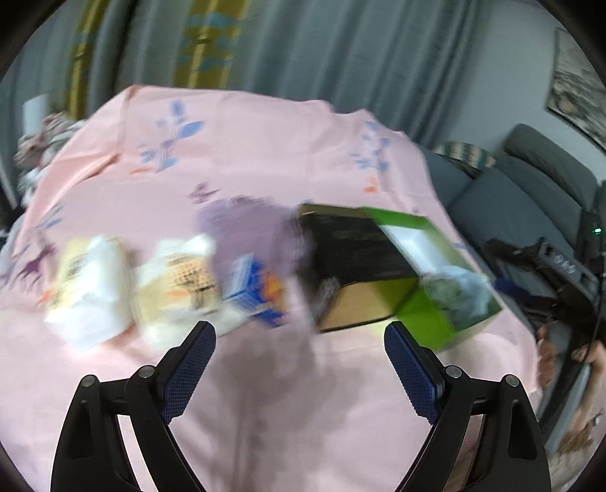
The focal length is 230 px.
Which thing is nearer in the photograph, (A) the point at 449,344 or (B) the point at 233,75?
(A) the point at 449,344

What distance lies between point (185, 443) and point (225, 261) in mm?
187

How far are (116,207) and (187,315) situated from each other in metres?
0.297

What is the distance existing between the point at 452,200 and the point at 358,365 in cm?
91.0

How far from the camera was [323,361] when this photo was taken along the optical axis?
240mm

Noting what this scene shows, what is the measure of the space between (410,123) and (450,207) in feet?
2.053

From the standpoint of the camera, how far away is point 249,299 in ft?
0.711

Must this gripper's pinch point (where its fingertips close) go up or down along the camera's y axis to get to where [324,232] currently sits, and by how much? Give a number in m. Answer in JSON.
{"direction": "up", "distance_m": 0.064}

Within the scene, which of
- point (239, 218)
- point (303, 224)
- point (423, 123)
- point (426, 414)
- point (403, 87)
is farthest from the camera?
point (423, 123)

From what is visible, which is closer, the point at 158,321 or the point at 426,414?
the point at 426,414

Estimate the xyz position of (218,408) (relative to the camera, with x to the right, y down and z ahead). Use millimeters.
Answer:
(-75, 137, 173)

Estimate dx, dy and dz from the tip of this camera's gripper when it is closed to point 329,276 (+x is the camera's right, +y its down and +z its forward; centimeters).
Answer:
(2.9, -1.7, 10.4)

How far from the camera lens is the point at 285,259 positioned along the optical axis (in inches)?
11.69

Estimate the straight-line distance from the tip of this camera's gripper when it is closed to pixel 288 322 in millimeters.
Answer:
145

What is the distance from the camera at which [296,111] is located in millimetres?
553

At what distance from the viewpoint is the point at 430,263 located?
45.6 cm

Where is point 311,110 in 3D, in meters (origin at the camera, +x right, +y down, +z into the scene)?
(0.031, -0.422, 0.568)

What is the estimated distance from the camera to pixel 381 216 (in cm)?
42.6

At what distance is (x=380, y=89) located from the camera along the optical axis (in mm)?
904

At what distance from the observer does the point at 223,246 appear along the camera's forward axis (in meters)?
0.234

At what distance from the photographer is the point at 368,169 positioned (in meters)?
0.621

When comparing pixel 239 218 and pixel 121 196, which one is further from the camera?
pixel 121 196

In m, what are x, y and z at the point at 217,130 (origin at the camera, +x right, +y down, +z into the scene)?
(-0.203, -0.312, 0.483)

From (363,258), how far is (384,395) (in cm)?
16.0

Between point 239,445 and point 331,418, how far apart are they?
9.3cm

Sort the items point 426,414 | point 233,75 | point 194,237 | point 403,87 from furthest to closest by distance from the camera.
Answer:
point 403,87 → point 233,75 → point 194,237 → point 426,414

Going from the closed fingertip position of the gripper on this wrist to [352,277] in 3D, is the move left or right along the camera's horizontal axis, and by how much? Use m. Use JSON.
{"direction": "right", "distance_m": 0.050}
